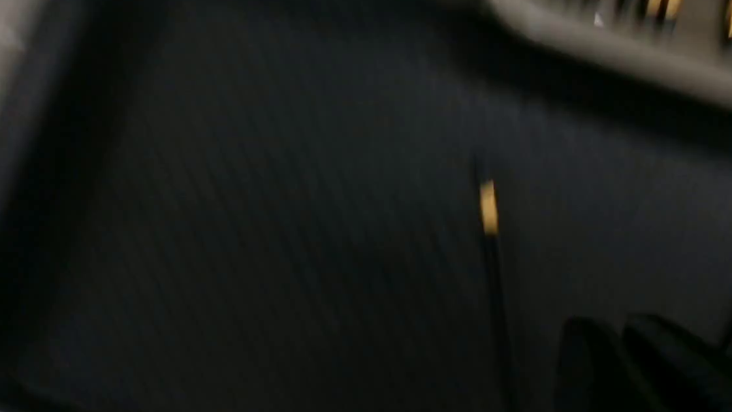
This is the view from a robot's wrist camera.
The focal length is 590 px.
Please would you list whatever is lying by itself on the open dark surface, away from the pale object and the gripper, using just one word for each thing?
Stick
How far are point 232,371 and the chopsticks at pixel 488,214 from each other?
0.154 m
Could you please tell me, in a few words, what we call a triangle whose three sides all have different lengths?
A scalene triangle
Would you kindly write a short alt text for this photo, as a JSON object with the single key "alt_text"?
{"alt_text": "A dim view of a thin black stick with a gold-coloured band on a dark surface, with part of a pale object at the top right."}
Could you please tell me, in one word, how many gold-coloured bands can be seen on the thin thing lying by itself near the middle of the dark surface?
One
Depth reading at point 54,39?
0.291 m
